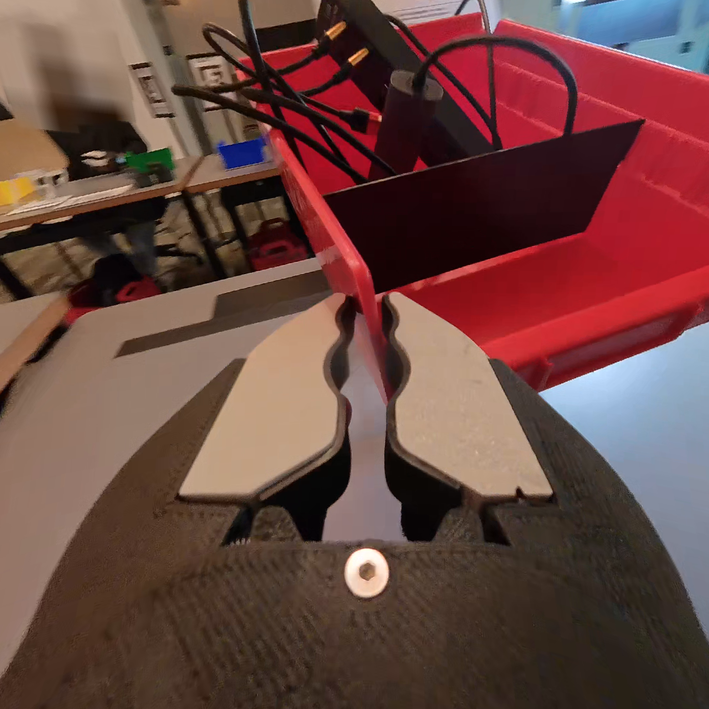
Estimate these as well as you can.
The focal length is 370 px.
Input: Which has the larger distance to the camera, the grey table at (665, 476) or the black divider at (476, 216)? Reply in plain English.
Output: The grey table is more distant.
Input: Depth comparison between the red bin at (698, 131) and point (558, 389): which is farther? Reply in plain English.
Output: Point (558, 389) is the more distant one.
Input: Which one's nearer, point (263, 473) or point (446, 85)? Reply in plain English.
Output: That would be point (263, 473).
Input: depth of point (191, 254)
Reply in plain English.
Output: Around 2628 millimetres.
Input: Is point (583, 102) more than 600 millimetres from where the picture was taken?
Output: no
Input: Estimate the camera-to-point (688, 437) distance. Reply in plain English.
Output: Around 330 millimetres.
